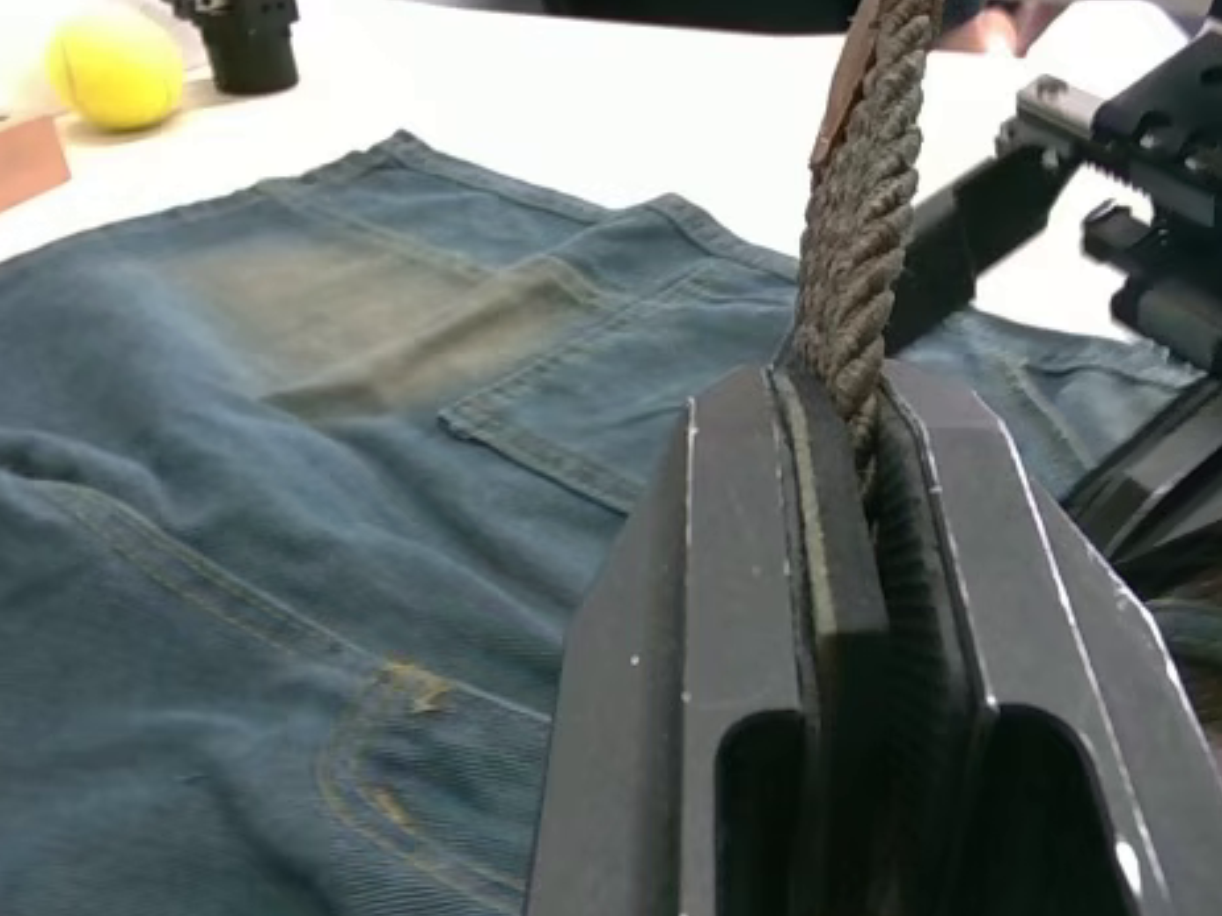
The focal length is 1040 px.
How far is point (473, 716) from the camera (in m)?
0.21
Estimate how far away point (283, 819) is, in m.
0.20
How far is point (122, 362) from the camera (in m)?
0.34
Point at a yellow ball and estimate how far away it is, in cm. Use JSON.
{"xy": [114, 64], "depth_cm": 56.0}
